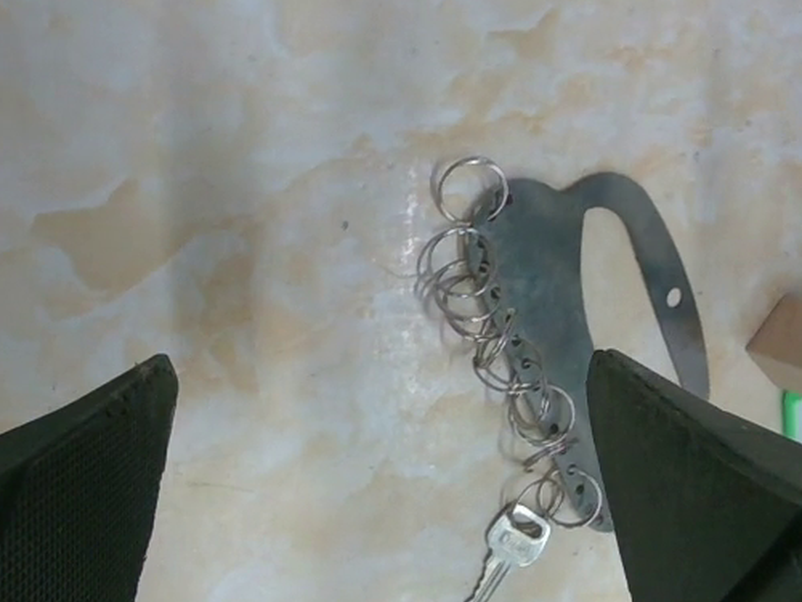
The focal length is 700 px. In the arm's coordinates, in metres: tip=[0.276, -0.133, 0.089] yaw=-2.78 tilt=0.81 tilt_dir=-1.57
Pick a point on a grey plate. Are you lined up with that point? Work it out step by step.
Grey plate: at (533, 236)
Where the gripper would land if lowered straight down: (302, 309)
Offset right in the image ≈ 0.083 m
Offset up in the image ≈ 0.022 m
Image right, in the arm's axes = (cos(yaw), sin(yaw)) = (cos(-2.78), sin(-2.78)) = (-0.935, -0.354)
Image up, in the arm's axes = (-sin(yaw), cos(yaw)) = (0.354, -0.935)
Move = offset right * image right + offset up * image up = 0.083 * (-0.935, -0.354) + 0.022 * (0.354, -0.935) = (-0.070, -0.050) m
New position = tip + move = (0.276, -0.133) + (-0.070, -0.050) = (0.206, -0.183) m
Distance to move = sqrt((-0.070)^2 + (-0.050)^2) = 0.086 m
Lined up (within 0.02 m)? 0.086 >= 0.02, so no
